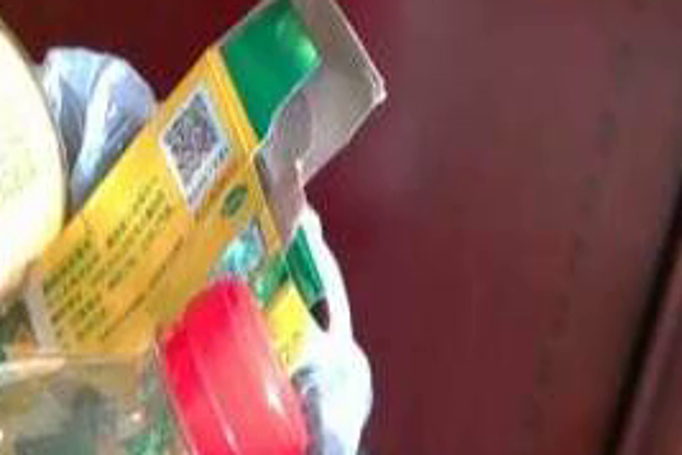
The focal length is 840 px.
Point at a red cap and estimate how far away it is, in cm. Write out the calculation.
Pixel: (238, 407)
Edge pixels: (177, 413), (280, 367)
Size in the image = sqrt((280 - 177)^2 + (413 - 367)^2) = 113 px
Real size ≈ 2.2 cm
Distance from the camera = focal length * real size / size in the image = 840 * 2.2 / 113 = 16.4 cm
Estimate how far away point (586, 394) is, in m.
0.51
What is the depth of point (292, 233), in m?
0.20
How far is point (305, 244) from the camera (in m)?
0.20
